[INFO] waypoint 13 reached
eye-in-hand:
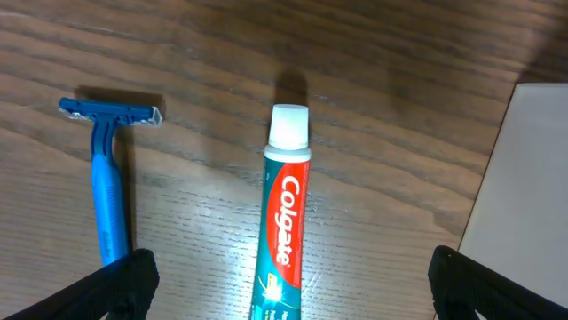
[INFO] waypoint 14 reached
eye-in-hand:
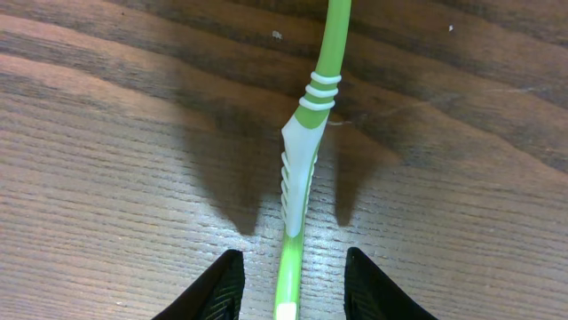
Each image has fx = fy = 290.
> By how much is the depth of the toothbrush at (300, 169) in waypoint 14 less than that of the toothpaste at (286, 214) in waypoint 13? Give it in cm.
5.0 cm
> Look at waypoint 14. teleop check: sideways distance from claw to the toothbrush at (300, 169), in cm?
0.5 cm to the right
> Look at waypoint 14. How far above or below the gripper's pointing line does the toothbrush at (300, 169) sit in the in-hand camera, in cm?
3.4 cm up
